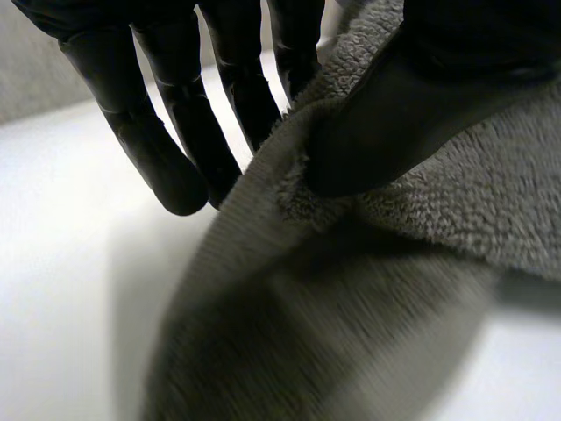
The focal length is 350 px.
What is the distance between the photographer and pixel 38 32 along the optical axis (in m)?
0.549

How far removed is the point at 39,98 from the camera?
58.4cm

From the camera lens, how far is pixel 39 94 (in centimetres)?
58.3

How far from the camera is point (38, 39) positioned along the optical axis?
552 mm
